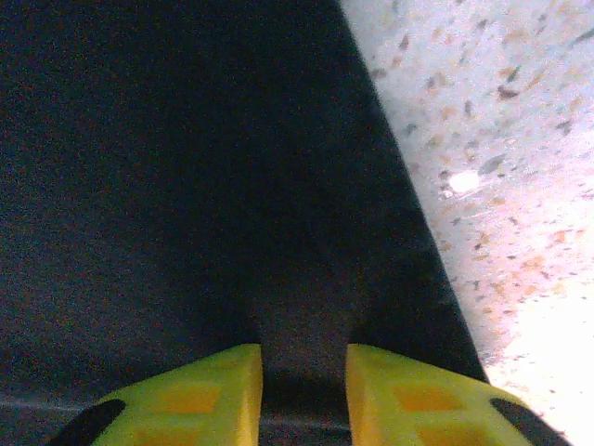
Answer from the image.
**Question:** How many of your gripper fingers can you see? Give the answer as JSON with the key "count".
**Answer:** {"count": 2}

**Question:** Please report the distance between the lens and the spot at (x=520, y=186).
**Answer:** about 6.8 cm

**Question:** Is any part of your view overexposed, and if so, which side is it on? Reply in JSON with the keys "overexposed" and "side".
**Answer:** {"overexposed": true, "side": "right"}

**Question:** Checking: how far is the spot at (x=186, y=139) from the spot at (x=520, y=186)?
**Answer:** about 6.4 cm

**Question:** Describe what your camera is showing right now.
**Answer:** A large, dark, nearly black surface fills most of my view, with a pale speckled surface along the right side. The tips of my yellow-green and orange gripper fingers show at the bottom edge.

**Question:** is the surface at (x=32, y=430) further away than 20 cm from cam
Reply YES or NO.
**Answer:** NO

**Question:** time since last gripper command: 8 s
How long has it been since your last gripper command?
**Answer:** It has been 8 seconds since my last gripper command.

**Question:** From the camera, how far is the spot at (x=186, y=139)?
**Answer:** about 6.8 cm

